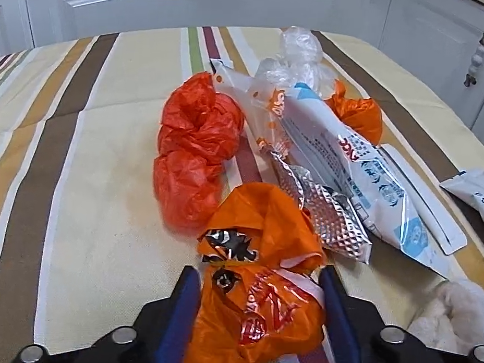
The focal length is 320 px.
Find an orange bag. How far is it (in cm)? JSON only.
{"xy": [260, 311], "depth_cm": 10.3}
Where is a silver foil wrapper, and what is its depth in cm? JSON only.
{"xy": [338, 228], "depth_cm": 14.8}
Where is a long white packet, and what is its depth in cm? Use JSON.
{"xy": [472, 186], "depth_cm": 18.9}
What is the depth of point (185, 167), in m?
0.15
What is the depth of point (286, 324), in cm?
10.1
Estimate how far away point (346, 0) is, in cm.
67.2
